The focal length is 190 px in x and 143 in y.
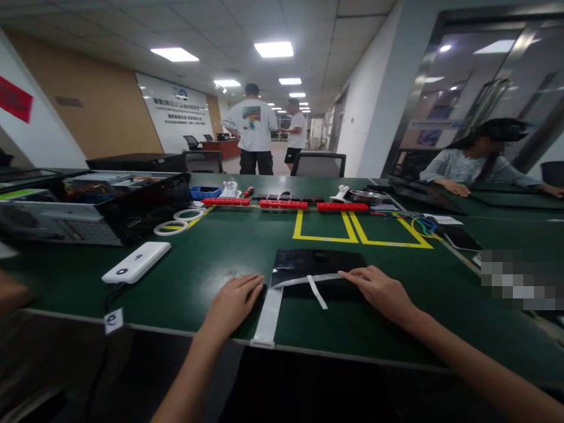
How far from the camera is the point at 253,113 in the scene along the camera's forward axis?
2343 millimetres

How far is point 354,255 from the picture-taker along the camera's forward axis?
47.1 centimetres

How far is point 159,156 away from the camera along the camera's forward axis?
1.19 metres

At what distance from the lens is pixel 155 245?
1.602ft

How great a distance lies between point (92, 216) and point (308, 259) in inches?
21.15

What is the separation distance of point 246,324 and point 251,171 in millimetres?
2960

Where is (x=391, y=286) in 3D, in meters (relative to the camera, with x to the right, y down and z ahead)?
(0.184, 0.168, 0.318)

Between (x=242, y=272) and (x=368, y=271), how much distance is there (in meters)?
0.27

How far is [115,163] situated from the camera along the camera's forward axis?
110.5 centimetres

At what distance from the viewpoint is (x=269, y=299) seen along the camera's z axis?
357 mm

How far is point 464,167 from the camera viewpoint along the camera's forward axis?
50.94 inches

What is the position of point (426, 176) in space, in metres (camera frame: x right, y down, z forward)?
(0.967, -0.316, 1.272)

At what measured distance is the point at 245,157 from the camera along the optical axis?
275.3cm

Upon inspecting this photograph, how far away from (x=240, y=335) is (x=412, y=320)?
26.9 centimetres

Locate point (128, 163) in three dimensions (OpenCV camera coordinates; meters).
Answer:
(-0.910, -0.378, 1.113)

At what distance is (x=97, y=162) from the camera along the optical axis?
1083 millimetres
